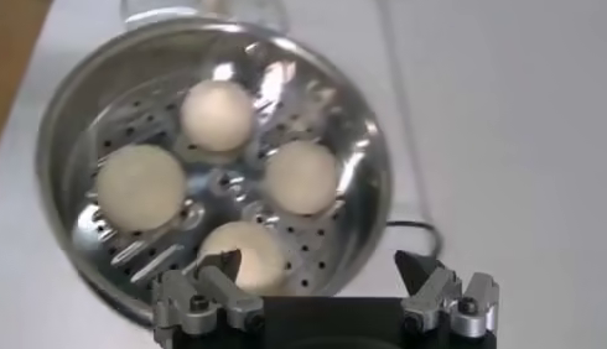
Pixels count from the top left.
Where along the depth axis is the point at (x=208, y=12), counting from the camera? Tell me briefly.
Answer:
66.9 cm from the camera.
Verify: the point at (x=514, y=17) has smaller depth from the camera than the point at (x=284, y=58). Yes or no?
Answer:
No.
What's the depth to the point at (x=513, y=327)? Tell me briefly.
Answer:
56.6 cm, roughly.
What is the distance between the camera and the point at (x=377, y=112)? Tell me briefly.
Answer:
Somewhere near 67.4 cm.
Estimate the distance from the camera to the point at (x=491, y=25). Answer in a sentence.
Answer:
The camera is 63.9 cm from the point at (x=491, y=25).
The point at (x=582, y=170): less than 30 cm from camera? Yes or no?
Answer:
No.
